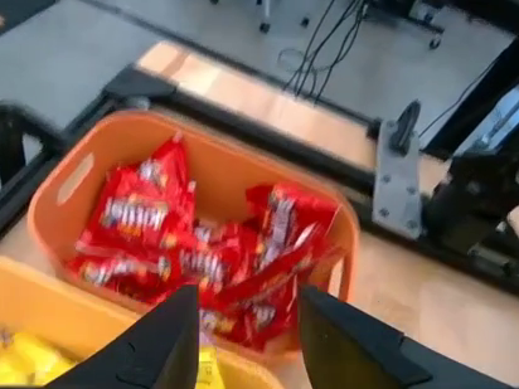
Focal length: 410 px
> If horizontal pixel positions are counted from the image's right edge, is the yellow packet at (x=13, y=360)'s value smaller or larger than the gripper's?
Larger.
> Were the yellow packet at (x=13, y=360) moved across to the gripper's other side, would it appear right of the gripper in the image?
Yes.
